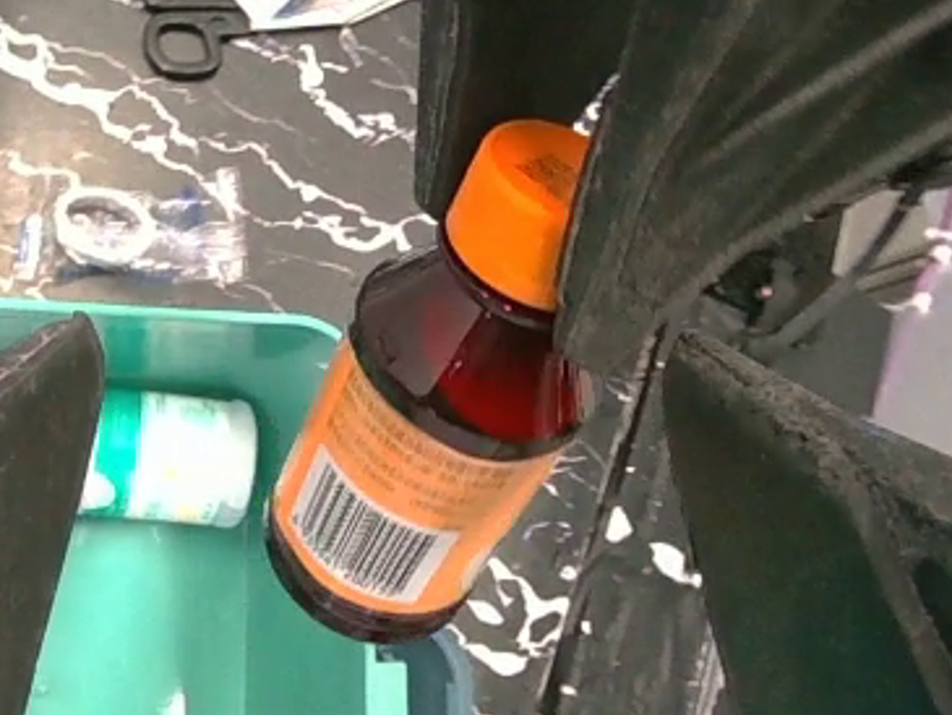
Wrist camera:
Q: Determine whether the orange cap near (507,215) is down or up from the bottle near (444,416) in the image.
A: Up.
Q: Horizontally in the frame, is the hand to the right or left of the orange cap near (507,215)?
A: Left.
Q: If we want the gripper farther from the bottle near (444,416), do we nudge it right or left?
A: Left.
